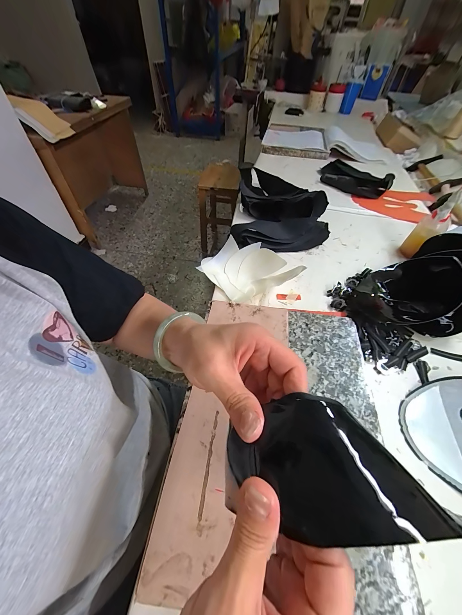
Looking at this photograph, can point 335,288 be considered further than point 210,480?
Yes

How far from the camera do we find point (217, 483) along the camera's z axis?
0.281 metres

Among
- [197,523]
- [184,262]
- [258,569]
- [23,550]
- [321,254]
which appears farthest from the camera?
[184,262]

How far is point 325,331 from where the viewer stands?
1.393 ft

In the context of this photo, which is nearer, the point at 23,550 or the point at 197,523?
the point at 23,550

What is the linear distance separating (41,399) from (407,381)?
0.495m

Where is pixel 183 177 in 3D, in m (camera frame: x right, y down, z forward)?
(-0.498, -1.373, 2.478)

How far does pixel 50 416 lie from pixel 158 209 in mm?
2178

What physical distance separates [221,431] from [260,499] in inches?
8.63

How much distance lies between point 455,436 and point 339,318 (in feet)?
0.756

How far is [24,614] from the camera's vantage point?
151mm

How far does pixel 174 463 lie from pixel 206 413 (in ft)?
0.227

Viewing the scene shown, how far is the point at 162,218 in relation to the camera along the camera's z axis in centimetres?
196.4

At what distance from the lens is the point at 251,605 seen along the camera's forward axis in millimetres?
105

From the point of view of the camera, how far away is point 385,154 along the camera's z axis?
1.058 m

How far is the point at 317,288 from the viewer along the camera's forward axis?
52.5 centimetres

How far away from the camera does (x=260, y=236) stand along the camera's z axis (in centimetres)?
58.3

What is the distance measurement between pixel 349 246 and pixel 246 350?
0.576 metres

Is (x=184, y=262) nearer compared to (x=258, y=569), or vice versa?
(x=258, y=569)

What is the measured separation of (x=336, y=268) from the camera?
0.574 m

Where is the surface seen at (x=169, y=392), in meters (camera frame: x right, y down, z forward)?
(-0.132, 0.181, 0.501)

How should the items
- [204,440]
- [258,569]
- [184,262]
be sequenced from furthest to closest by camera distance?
[184,262] > [204,440] > [258,569]

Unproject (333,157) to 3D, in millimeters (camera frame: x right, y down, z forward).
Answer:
(428, -623, 975)
